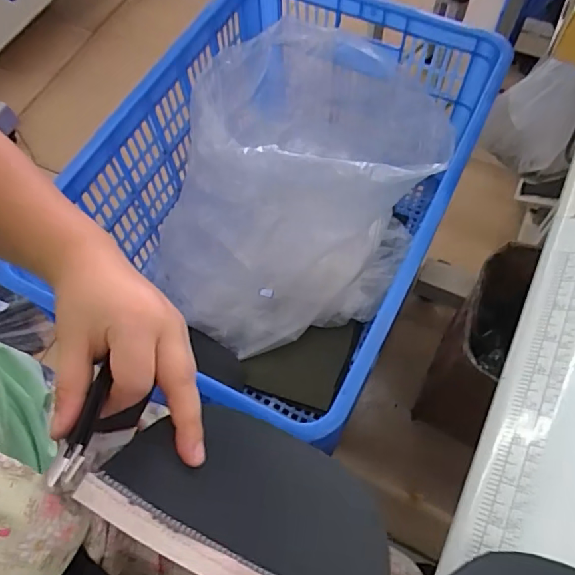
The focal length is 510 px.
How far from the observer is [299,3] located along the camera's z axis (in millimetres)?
755

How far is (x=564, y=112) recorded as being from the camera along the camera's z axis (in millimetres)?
783

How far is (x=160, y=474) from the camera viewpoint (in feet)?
0.954

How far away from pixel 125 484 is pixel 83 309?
0.335 feet

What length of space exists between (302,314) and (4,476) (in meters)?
0.570

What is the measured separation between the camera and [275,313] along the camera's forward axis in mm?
815

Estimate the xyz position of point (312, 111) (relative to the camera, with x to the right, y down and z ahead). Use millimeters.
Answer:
(45, -315, 913)

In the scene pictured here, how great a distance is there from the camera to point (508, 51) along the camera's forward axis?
666mm

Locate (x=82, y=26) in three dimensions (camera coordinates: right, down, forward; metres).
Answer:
(-0.688, -0.875, 1.711)

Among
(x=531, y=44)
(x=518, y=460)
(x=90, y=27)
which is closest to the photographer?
(x=518, y=460)

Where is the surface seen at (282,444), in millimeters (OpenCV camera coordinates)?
(-3, 93, 303)

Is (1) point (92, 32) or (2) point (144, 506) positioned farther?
(1) point (92, 32)

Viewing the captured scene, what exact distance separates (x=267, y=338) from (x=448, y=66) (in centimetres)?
47.9

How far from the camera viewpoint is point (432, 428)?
1.007m

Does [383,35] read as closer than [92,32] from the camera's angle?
Yes

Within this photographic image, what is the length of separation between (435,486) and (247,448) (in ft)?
2.539

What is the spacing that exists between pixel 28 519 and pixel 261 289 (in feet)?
1.843

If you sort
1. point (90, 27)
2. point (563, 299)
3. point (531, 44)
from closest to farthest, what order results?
point (563, 299), point (531, 44), point (90, 27)

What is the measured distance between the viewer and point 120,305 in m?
0.295

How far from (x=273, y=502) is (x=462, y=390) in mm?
799

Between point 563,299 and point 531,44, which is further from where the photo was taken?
point 531,44

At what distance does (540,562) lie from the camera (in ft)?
0.916

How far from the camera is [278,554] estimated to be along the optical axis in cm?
28.2
